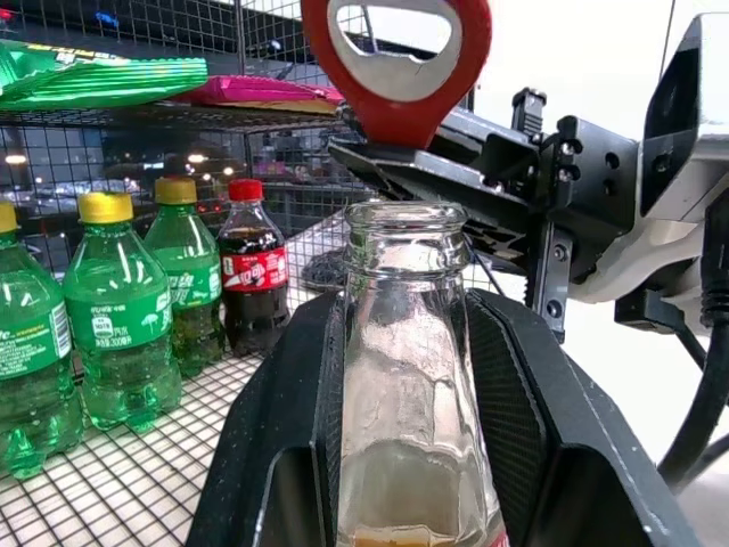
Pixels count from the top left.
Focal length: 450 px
### width of the cap at (x=99, y=207)?
Approximately 1.8 cm

### Please estimate how far the red bottle opener at (x=401, y=96) lies from the cap at (x=99, y=207).
Approximately 23.1 cm

### So how far away from us is the red bottle opener at (x=401, y=96) in this picture?
Approximately 11.2 cm

### How far into the scene is the cap at (x=99, y=207), counting from the camera?
Approximately 26.9 cm

